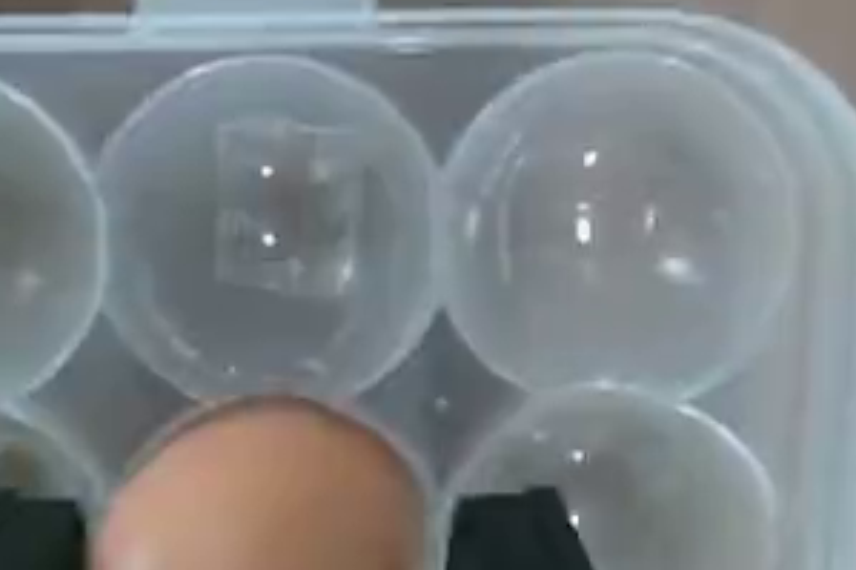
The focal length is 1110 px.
I'm wondering whether the vacant cup at pixel (264, 184) is less wide than 80 millimetres.
=> Yes
how far apart the vacant cup at pixel (264, 184) and the egg at pixel (259, 551)
=> 52 millimetres
Give the depth of the vacant cup at pixel (264, 184) relative to the camera.
=> 162 millimetres
